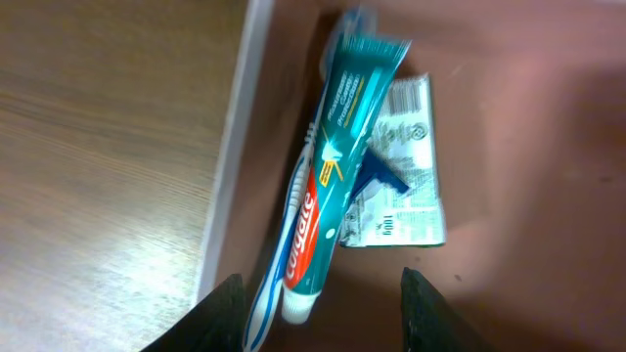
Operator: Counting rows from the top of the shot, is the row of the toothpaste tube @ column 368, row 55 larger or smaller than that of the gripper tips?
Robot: smaller
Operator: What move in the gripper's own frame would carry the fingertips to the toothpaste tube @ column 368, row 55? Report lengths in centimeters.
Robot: right: 2.3, up: 6.2 and forward: 6.3
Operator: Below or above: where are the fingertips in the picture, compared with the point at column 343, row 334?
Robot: above
